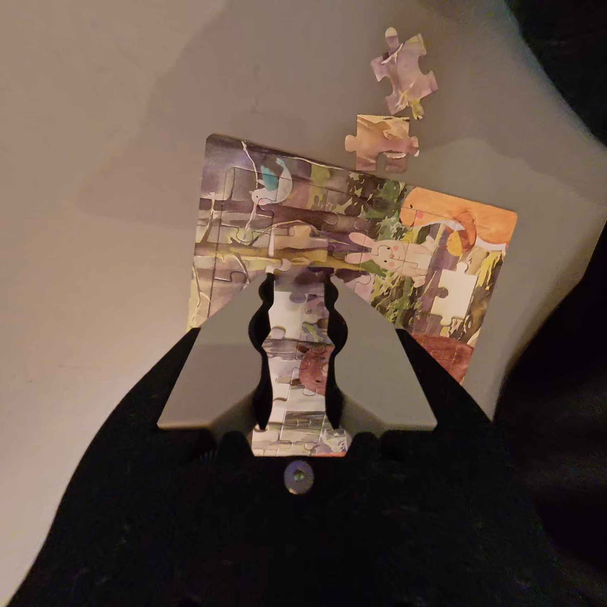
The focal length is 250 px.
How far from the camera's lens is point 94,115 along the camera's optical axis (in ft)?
0.450

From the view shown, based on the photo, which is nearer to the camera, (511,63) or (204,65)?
(204,65)

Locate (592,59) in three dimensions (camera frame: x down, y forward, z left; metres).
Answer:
(-0.140, 0.147, -0.166)

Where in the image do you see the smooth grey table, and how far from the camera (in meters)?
(98, 164), 0.142 meters

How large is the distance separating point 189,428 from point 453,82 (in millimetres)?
229

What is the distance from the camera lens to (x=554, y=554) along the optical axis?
0.173 metres

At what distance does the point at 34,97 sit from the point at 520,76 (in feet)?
0.929

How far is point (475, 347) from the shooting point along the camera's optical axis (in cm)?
20.4

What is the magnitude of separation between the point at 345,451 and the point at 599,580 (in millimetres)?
163

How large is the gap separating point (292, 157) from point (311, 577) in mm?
175

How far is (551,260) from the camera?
19.7 cm

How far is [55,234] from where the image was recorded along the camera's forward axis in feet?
0.481

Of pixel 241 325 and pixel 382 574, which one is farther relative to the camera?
pixel 241 325

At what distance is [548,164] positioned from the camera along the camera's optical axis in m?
0.179

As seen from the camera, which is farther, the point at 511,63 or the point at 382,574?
the point at 511,63

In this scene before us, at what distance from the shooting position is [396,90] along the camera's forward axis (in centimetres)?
15.5

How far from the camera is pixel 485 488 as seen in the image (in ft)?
0.170

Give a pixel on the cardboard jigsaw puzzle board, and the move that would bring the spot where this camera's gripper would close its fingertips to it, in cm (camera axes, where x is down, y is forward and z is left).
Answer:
(249, 210), offset (-4.3, 0.6, 3.3)

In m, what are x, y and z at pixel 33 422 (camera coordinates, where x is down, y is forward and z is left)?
(0.079, 0.168, 0.178)
